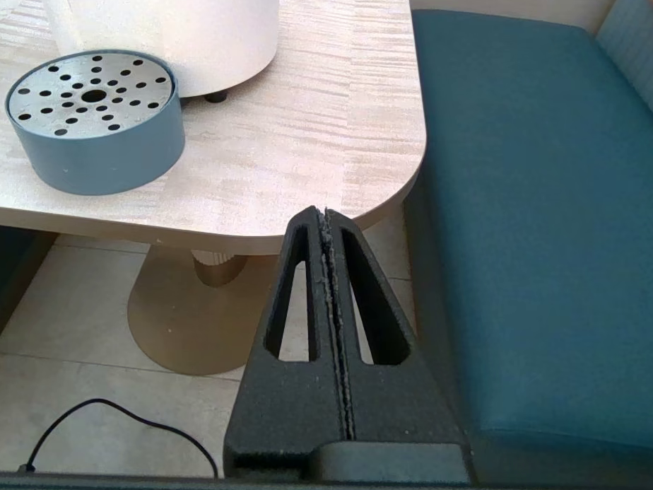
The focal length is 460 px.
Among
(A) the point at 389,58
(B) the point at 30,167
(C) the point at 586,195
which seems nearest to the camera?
(B) the point at 30,167

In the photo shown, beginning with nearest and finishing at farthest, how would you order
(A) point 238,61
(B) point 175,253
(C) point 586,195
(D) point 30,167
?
(D) point 30,167, (A) point 238,61, (C) point 586,195, (B) point 175,253

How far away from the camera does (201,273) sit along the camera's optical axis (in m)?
1.110

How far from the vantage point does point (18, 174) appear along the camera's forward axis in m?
0.319

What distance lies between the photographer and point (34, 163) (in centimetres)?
30.6

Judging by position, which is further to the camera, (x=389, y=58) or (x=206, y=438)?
(x=206, y=438)

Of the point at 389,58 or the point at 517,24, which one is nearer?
the point at 389,58

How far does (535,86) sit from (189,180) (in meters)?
0.987

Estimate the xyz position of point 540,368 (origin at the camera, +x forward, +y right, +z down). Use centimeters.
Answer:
(60.9, 27.0, 15.6)

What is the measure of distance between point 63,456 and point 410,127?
900 millimetres

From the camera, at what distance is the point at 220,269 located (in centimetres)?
109.0

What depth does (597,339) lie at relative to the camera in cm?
64.6

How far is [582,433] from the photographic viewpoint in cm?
56.8

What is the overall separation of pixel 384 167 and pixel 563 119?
79.9cm

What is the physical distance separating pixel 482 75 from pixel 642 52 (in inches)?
15.12

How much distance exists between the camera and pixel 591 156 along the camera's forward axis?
921mm

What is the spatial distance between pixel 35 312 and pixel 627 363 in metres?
1.160

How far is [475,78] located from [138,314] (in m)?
0.962

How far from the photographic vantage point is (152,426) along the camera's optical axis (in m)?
0.903

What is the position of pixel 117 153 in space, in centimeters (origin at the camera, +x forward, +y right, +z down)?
(29.6, -14.3, -6.2)

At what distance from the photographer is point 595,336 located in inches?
25.56

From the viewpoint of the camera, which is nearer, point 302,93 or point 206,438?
point 302,93

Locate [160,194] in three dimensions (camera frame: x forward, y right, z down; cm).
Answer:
(32.1, -12.2, -3.7)
